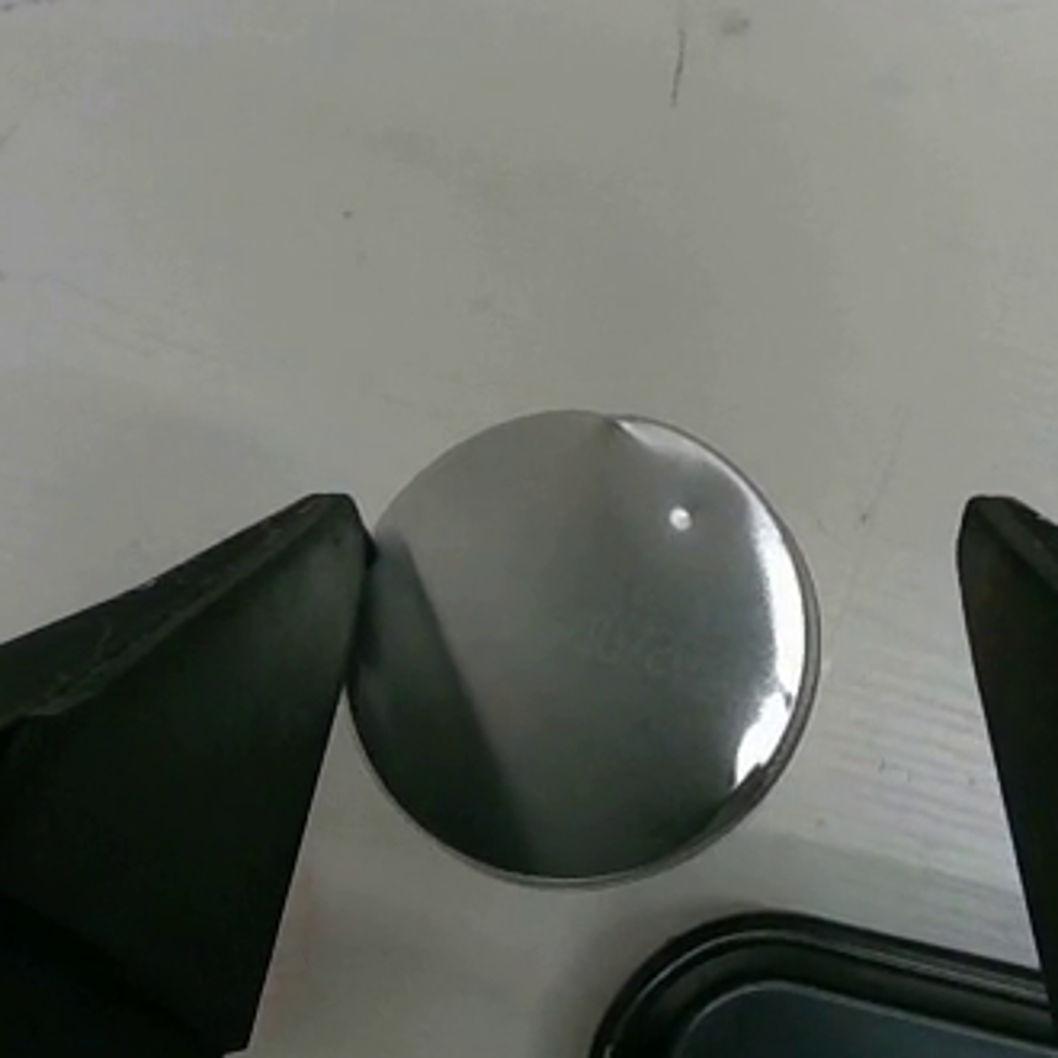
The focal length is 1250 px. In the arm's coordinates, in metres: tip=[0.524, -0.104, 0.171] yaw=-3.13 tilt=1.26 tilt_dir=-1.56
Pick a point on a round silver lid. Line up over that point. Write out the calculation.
Round silver lid: pixel (585, 646)
Where the gripper would land: (655, 533)
Offset right in the image ≈ -0.008 m
Offset up in the image ≈ -0.013 m
Image right, in the arm's axes = (cos(yaw), sin(yaw)) = (cos(-3.13), sin(-3.13)) = (-1.000, -0.012)
Image up, in the arm's axes = (-sin(yaw), cos(yaw)) = (0.012, -1.000)
Move = offset right × image right + offset up × image up = -0.008 × (-1.000, -0.012) + (-0.013) × (0.012, -1.000) = (0.008, 0.013) m
New position = tip + move = (0.524, -0.104) + (0.008, 0.013) = (0.532, -0.091) m
Distance to move = √(0.008² + 0.013²) = 0.015 m
Lined up before moving (within 0.02 m)? 0.015 < 0.02, so yes
